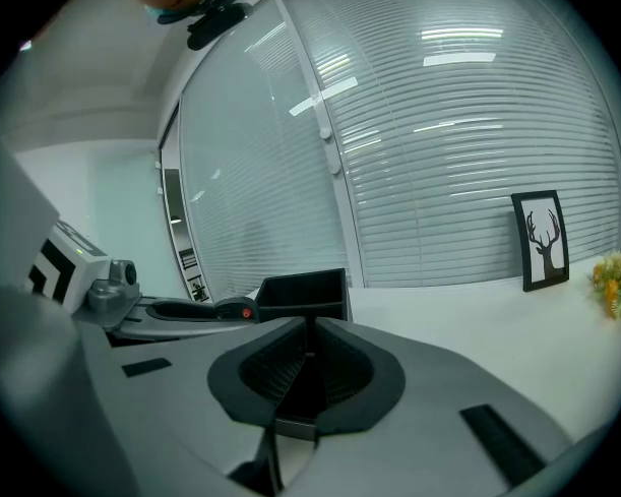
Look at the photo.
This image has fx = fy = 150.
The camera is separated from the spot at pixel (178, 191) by 66.0 inches.
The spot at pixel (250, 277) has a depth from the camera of 28.4 inches.
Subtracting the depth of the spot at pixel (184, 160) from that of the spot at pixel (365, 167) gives -20.0 inches.
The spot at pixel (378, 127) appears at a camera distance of 11.9 inches.
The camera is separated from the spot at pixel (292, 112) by 15.6 inches.
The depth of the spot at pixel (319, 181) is 16.6 inches.
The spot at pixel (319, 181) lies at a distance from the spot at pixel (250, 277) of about 21.9 inches.
